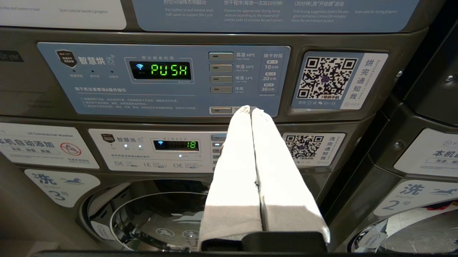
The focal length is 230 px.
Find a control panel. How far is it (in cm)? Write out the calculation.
Pixel: (161, 78)
Edges: (56, 78), (283, 82)
Size in pixels = √((283 − 56)² + (82 − 78)²) = 227 px
Real size ≈ 28.1 cm
Depth = focal length × real size / size in pixels = 230 × 28.1 / 227 = 28.5 cm
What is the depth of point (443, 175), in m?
0.43
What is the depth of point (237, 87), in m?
0.29
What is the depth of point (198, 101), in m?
0.31
